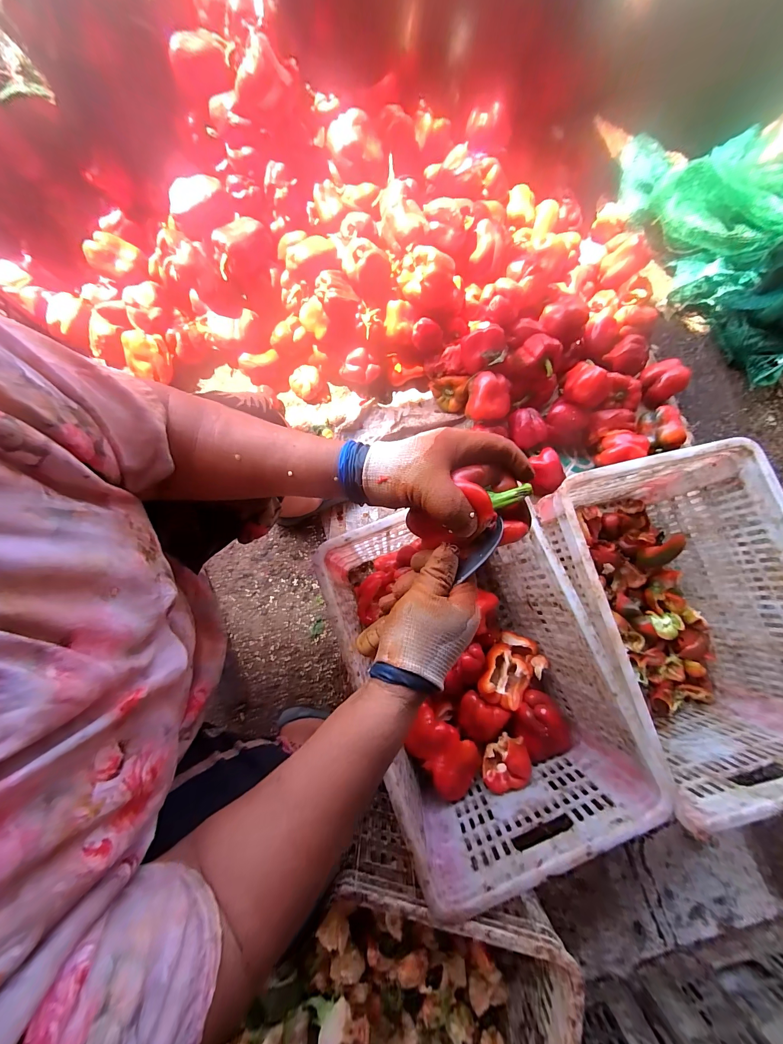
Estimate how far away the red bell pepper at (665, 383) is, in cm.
86.2
